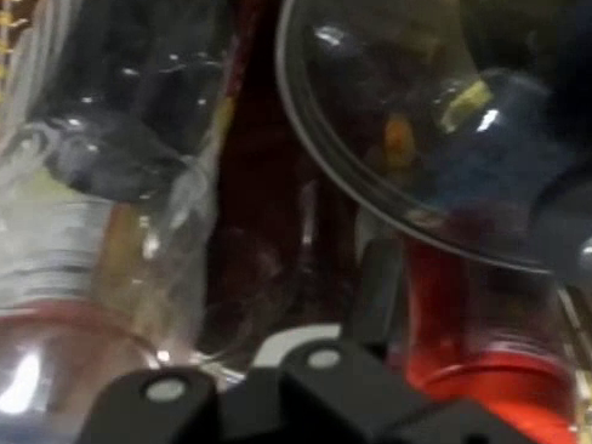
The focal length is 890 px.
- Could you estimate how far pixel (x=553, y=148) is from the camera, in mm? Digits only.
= 242
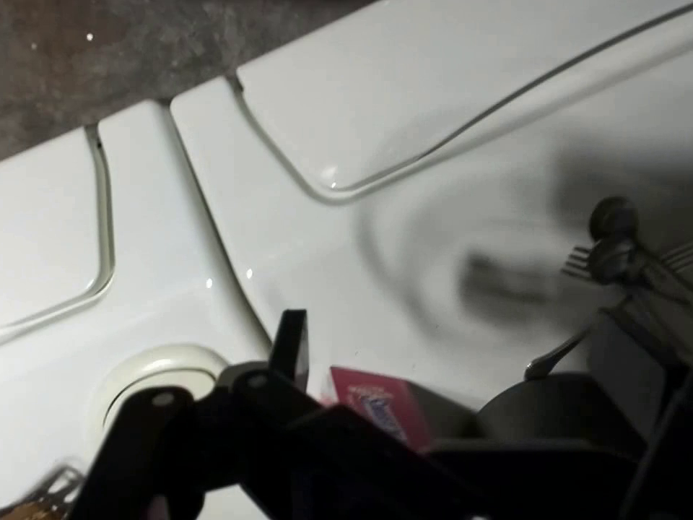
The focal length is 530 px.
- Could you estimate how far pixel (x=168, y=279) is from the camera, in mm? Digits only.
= 404
